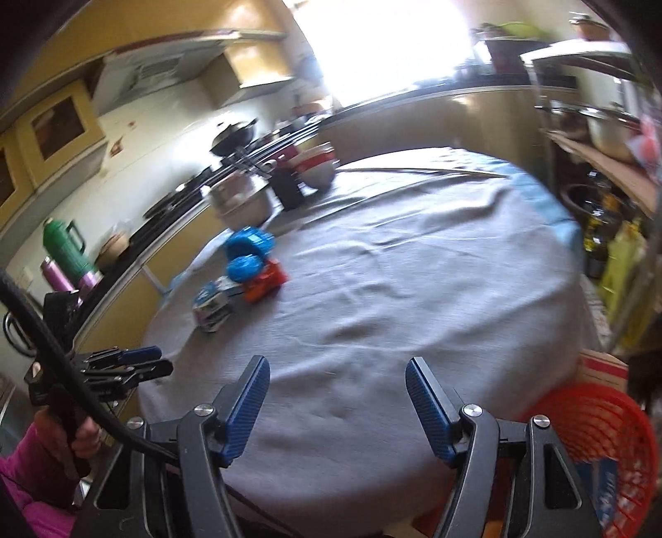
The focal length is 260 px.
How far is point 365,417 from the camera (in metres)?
0.17

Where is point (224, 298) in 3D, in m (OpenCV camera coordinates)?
(-0.162, 0.010, 0.351)

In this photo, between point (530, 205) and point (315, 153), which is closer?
point (530, 205)

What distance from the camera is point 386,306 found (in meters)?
0.25

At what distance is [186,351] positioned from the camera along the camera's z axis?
1.122 ft

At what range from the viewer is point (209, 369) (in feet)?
0.95

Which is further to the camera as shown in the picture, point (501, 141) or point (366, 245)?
point (501, 141)

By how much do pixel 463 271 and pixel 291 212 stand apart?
46.6 centimetres

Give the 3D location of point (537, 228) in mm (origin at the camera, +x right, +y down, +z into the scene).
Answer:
(225, -69, 209)

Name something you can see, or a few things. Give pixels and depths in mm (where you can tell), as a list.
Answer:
- red basket (612, 447)
- red packet (265, 284): 348 mm
- blue-and-white carton (213, 306): 340 mm
- pale pot (245, 205): 588 mm
- grey cloth (414, 290): 248 mm

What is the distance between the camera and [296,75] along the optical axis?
1560 millimetres

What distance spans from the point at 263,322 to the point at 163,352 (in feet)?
0.78

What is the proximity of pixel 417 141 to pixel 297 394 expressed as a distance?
1544 mm

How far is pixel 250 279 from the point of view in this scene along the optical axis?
32.4 centimetres

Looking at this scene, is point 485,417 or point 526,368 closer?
point 485,417

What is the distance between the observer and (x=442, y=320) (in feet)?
0.67

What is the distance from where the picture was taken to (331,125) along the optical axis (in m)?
1.42

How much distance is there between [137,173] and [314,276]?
1356mm
